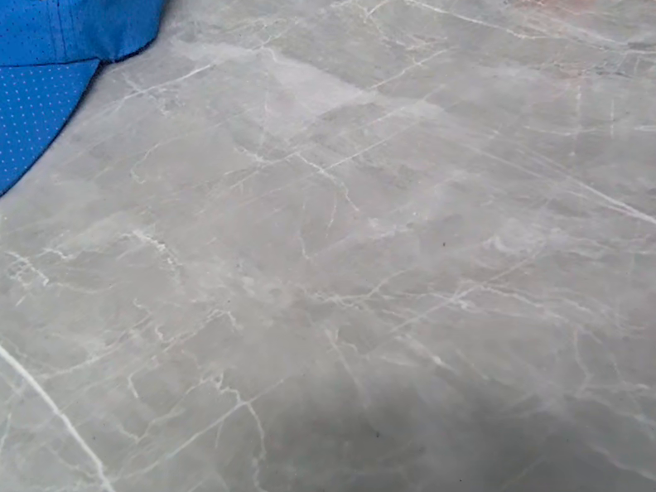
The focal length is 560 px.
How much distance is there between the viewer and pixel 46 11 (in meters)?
0.270

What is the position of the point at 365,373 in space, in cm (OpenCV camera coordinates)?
(1.3, 4.1, 19.3)

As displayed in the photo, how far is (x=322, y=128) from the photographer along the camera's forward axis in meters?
0.267

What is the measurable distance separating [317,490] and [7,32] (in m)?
0.249

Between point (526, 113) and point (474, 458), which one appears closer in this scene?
point (474, 458)

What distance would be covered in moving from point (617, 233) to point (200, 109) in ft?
0.653

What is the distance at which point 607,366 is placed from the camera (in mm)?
188

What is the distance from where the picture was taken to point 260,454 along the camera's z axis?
0.591ft

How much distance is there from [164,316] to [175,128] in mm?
103

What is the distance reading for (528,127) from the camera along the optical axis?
256 millimetres

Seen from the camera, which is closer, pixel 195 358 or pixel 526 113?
pixel 195 358

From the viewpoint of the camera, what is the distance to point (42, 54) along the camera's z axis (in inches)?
11.01

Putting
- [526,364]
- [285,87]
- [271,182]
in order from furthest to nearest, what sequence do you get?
1. [285,87]
2. [271,182]
3. [526,364]

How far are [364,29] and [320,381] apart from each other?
19.9 centimetres

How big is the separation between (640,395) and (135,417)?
16.8 cm

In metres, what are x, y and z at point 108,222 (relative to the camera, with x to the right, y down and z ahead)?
(-0.097, -0.010, 0.244)

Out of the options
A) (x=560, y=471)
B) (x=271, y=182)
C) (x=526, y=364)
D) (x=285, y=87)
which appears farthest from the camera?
(x=285, y=87)

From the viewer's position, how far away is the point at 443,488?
170 mm

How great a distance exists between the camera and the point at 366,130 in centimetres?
26.4

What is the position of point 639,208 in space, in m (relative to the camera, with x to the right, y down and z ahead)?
(0.124, -0.014, 0.224)

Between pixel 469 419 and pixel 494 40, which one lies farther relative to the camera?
pixel 494 40

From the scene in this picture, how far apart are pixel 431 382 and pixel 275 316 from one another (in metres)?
0.061

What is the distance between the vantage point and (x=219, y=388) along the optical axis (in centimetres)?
19.4
